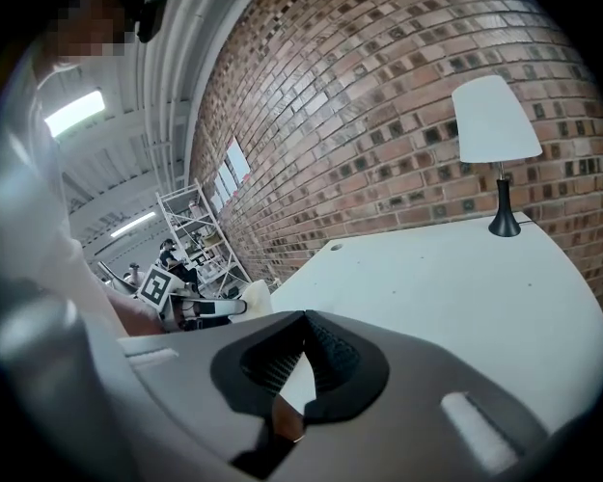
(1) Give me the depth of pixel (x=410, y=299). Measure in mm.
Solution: Close to 233 mm.
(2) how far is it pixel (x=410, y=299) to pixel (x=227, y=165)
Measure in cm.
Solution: Somewhere around 146.1 cm.
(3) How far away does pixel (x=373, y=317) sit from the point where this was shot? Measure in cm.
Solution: Depth: 24.4 cm.
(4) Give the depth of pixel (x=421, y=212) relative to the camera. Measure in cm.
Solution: Estimated at 42.3 cm.
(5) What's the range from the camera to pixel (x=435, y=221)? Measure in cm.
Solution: I'd say 39.8 cm.
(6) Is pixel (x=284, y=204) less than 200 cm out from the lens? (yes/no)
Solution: Yes
